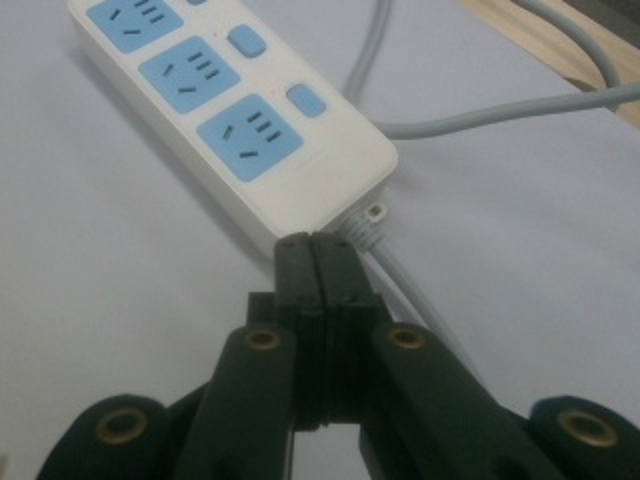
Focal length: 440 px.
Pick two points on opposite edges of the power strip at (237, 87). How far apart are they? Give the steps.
True size ≈ 7.4 cm
Edge pixels: (174, 151), (283, 42)
Apparent size = √((283 - 174)² + (151 - 42)²) = 154 px
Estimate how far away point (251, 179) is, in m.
0.18
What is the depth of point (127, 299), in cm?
18.3
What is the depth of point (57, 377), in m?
0.17
